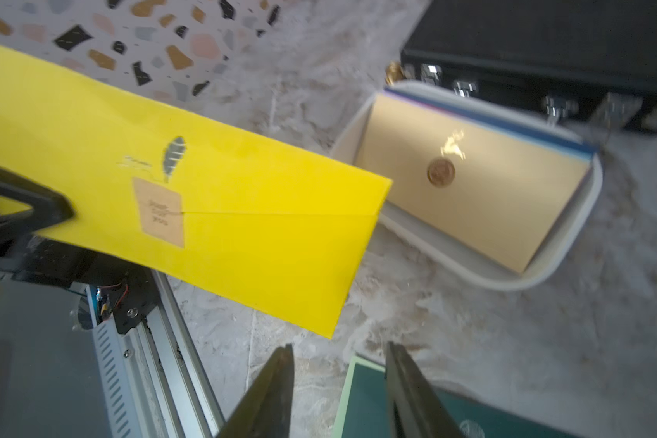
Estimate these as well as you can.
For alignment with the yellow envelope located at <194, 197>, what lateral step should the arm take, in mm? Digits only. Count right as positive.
-76
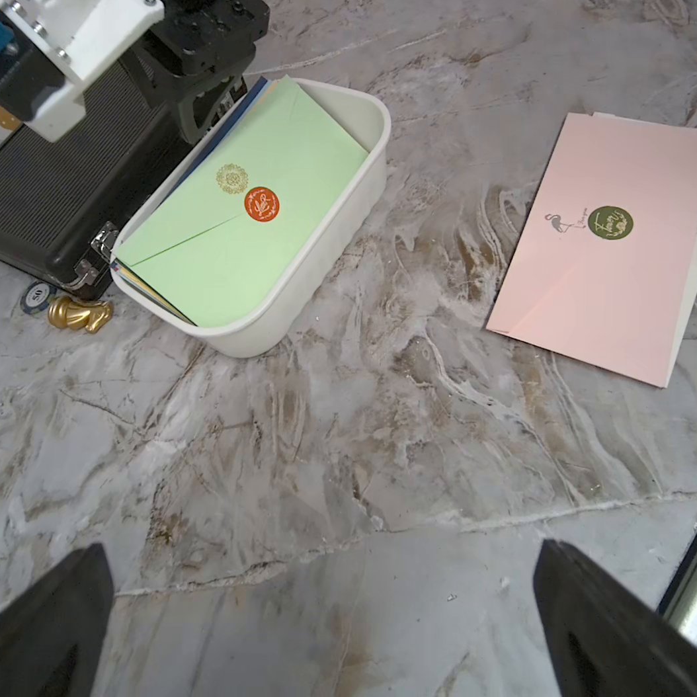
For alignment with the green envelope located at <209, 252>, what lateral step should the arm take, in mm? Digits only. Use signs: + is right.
-89
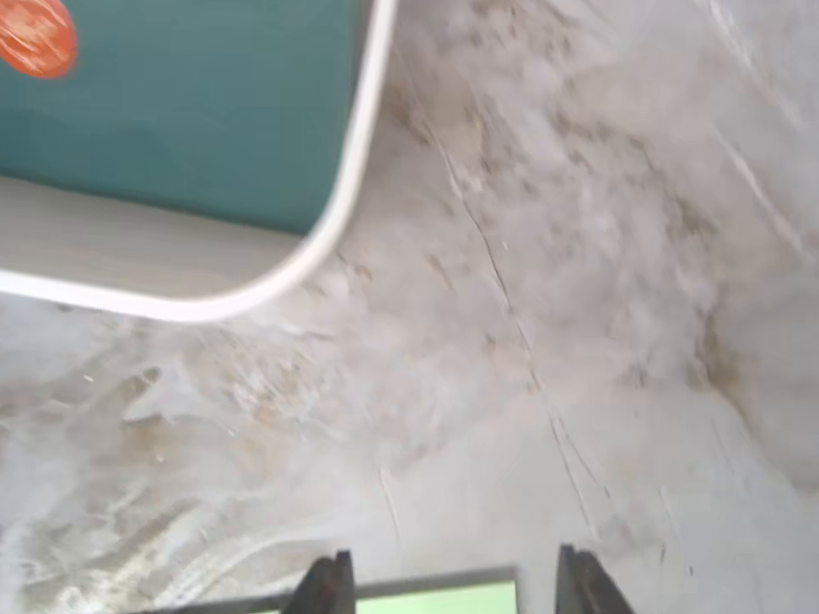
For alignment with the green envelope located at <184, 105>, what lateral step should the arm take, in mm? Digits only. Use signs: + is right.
-98
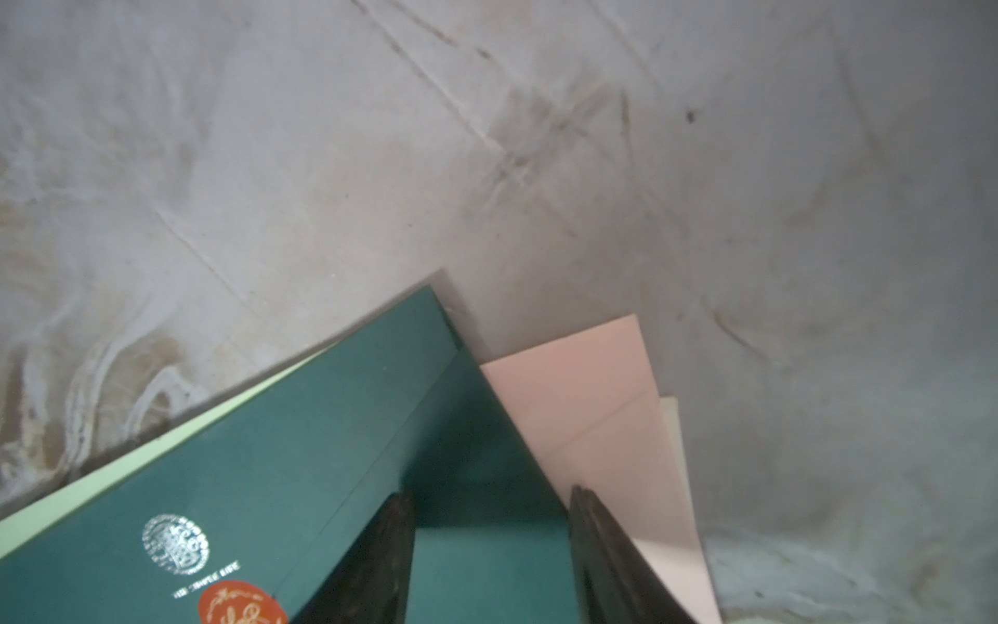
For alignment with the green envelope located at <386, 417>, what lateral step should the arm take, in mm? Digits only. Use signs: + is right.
-28
